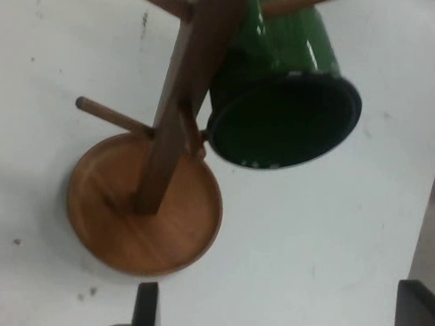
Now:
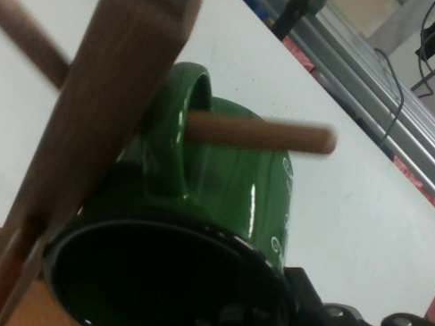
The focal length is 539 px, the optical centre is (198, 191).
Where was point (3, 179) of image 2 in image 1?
[108, 102]
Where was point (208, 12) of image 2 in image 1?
out of view
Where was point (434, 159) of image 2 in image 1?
out of view
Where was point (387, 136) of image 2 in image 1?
out of view
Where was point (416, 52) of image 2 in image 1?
out of view
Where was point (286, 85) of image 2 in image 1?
out of view
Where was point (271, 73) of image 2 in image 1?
out of view
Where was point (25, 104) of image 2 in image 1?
[96, 42]
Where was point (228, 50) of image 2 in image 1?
out of view
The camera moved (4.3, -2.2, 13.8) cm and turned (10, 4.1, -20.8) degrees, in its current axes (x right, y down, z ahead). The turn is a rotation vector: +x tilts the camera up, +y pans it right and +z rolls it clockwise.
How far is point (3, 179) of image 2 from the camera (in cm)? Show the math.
Same point in image 1: (108, 102)
Lens distortion: small
Without the rotation = (108, 102) rotated by (-10, -4.1, 20.8) degrees = (91, 162)
Shift in x = 91 - 3 = 88 px
Pixels from centre = 91 - 198 = -107 px
Depth = (focal length * move right - pixels from centre * move ahead) / shift = (539 * 4.3 - (-107) * 13.8) / 88 = (2317.7 - (-1476.6)) / 88 = 3794.3 / 88 = 43.1 cm
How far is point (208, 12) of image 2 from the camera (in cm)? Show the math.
Same point in image 1: out of view, so can't triangulate
Depth by eye ~ 63.6 cm
